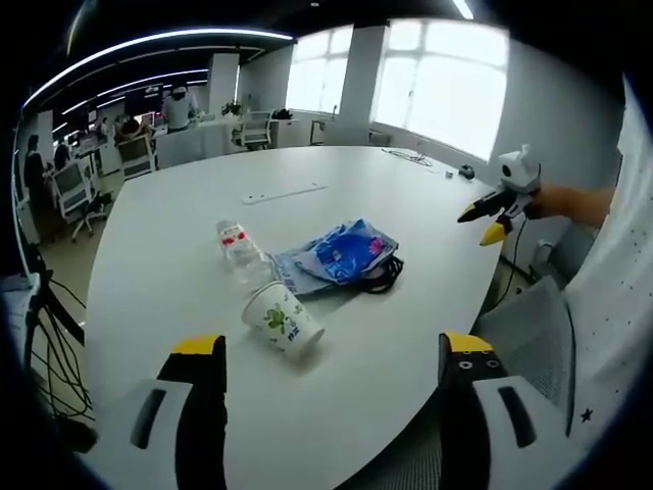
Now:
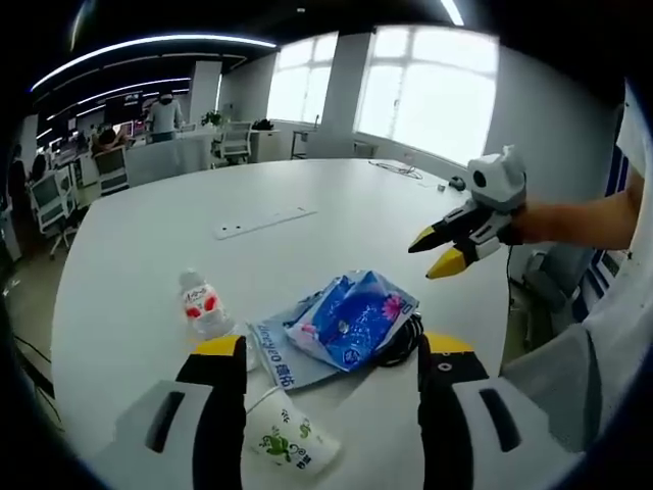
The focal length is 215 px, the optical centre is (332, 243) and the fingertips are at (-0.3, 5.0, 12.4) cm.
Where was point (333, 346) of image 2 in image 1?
[328, 265]
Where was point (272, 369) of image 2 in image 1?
[282, 279]
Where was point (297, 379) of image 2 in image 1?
[299, 289]
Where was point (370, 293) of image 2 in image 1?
[360, 235]
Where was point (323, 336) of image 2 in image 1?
[321, 257]
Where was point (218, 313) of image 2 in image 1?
[248, 243]
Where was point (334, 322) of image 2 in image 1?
[329, 249]
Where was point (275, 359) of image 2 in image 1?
[285, 275]
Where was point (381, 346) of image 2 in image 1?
[365, 270]
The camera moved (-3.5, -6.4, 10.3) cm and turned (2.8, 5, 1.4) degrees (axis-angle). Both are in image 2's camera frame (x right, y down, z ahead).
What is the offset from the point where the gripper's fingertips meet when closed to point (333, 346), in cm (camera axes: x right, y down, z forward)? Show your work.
Match in image 1: (328, 265)
Lens distortion: too large to triangulate
Depth ≈ 22.2 cm
Right of the camera ≈ 0.2 cm
Down from the camera ≈ 11.5 cm
From the fingertips = (right, down, depth) - fingertips = (0.2, 11.5, 22.2) - (-0.3, 5.0, 12.4) = (0.5, 6.5, 9.8) cm
Between the fingers? no
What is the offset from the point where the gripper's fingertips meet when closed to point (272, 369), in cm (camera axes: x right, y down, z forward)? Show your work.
Match in image 1: (282, 279)
Lens distortion: too large to triangulate
Depth ≈ 20.1 cm
Right of the camera ≈ -6.5 cm
Down from the camera ≈ 13.8 cm
From the fingertips = (right, down, depth) - fingertips = (-6.5, 13.8, 20.1) - (-0.3, 5.0, 12.4) = (-6.2, 8.8, 7.7) cm
Between the fingers? no
